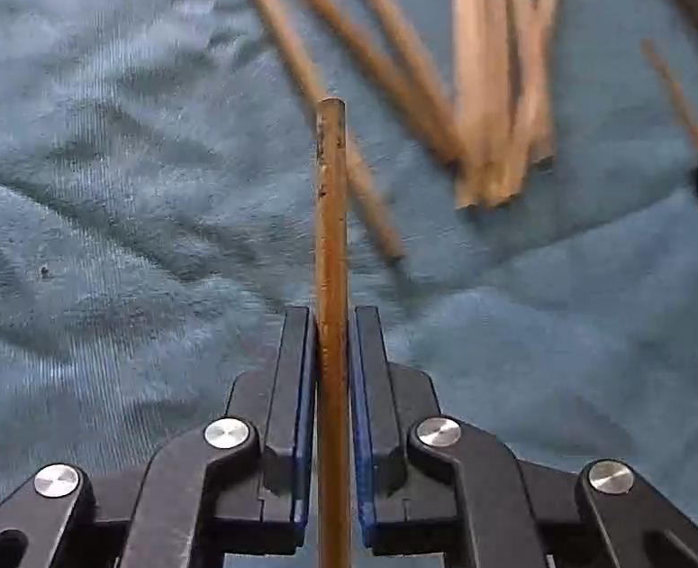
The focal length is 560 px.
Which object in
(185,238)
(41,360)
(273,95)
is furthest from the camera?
(273,95)

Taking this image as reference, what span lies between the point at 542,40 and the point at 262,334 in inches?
7.94

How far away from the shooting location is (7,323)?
15.7 centimetres

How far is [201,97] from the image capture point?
0.200 meters

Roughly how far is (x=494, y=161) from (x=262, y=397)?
161 mm

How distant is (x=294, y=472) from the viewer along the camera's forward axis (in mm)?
76

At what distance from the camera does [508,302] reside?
0.200m

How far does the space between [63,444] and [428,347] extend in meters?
0.123

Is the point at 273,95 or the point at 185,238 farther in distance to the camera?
the point at 273,95

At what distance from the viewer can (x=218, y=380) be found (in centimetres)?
16.9

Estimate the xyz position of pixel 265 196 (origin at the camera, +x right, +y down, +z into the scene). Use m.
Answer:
(-0.030, -0.031, 0.193)

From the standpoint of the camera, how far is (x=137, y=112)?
0.629ft

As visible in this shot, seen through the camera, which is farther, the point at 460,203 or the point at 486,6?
the point at 486,6

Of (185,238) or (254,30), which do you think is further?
(254,30)

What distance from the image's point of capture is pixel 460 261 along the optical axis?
0.661 feet

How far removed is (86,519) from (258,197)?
0.143m

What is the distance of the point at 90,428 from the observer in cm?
15.4

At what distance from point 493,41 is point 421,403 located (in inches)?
8.27

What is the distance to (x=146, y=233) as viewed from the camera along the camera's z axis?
0.178 meters

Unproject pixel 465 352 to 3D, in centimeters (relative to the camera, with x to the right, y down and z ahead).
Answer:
(4.0, 2.4, 19.0)

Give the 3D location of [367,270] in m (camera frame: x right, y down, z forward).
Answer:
(0.007, -0.005, 0.192)

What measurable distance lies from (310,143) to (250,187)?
1.19 inches

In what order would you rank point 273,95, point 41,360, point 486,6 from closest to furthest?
1. point 41,360
2. point 273,95
3. point 486,6
